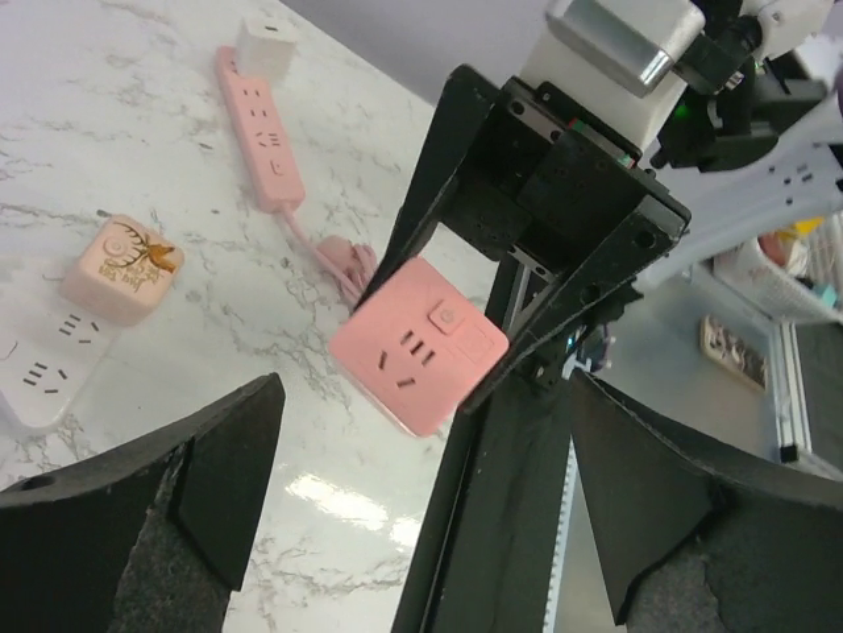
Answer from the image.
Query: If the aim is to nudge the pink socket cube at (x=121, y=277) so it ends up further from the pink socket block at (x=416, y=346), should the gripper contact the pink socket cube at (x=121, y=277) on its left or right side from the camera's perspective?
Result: Right.
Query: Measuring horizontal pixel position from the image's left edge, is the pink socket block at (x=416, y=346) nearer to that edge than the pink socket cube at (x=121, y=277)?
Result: No.
